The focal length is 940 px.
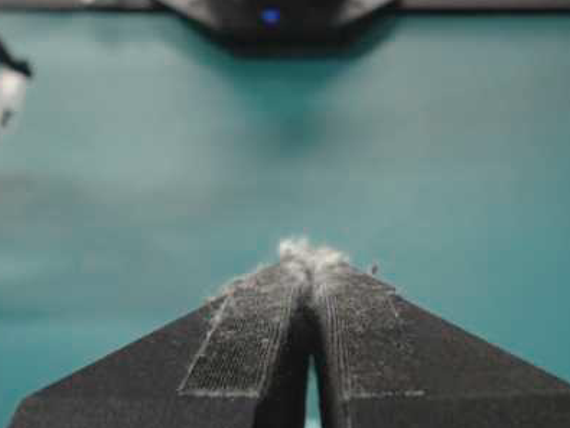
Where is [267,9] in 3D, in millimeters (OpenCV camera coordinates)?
(-11, -125, 581)

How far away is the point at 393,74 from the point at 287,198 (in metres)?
0.146

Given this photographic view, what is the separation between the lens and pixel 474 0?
0.629 metres

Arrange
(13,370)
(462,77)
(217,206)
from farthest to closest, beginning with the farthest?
(462,77) > (217,206) > (13,370)

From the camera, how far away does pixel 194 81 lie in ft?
1.807

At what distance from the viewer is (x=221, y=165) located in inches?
18.96

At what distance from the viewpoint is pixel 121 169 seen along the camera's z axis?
1.564ft

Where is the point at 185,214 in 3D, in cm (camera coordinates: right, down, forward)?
(-4.7, 0.0, 44.7)

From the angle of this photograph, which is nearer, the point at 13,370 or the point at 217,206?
the point at 13,370

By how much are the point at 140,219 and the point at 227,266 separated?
0.054 metres

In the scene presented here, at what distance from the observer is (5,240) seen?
428mm

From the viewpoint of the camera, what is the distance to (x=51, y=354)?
371mm

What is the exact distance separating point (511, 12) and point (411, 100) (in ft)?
0.468

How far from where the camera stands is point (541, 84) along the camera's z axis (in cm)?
56.1

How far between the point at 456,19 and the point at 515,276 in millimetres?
266

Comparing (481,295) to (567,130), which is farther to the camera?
(567,130)

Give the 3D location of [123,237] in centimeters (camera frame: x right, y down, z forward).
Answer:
(-7.4, 1.1, 43.2)

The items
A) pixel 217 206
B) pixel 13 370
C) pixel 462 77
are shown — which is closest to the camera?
pixel 13 370

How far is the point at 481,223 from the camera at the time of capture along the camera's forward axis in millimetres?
448

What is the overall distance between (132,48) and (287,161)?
0.153 metres

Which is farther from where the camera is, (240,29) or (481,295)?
(240,29)

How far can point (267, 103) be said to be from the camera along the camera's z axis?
0.533 metres

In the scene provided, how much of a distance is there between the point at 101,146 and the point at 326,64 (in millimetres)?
156
